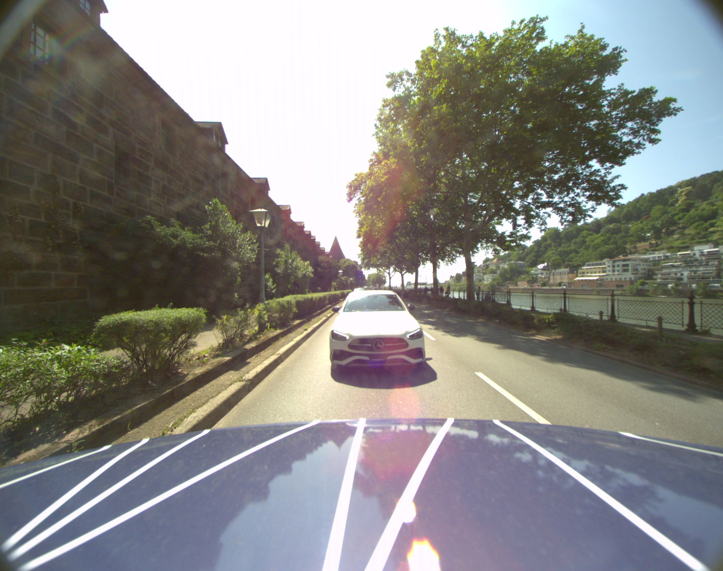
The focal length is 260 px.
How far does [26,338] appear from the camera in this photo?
19.3 feet

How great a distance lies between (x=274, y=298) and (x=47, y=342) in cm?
1259

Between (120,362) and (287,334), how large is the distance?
4309 millimetres

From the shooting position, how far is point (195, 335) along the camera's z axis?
379 centimetres

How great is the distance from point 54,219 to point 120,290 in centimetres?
217

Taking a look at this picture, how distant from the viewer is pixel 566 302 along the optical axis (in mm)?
12878

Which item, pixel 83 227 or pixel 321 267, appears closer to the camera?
pixel 83 227

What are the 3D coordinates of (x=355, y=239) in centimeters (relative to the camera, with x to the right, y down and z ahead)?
(-84, -740, 4166)

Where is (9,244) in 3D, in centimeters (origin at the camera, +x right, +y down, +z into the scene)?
(-774, -90, 579)

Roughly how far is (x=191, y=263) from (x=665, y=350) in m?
13.2

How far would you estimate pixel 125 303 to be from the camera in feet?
28.0

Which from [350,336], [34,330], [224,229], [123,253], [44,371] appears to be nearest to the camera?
[44,371]

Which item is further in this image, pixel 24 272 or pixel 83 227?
pixel 83 227

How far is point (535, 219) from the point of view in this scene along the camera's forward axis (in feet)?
70.2

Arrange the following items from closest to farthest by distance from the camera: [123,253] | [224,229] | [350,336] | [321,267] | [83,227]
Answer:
[350,336] → [83,227] → [123,253] → [224,229] → [321,267]

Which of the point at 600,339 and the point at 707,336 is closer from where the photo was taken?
the point at 600,339

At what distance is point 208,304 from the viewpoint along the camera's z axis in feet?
35.1

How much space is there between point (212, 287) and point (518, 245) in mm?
27211

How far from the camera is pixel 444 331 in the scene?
955 centimetres

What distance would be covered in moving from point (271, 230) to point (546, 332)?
20.8 metres

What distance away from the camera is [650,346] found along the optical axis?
5.40 m

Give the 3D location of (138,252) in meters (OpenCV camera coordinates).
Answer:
(-6.80, -0.99, 8.00)

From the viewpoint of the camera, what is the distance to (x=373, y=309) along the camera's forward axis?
314 inches
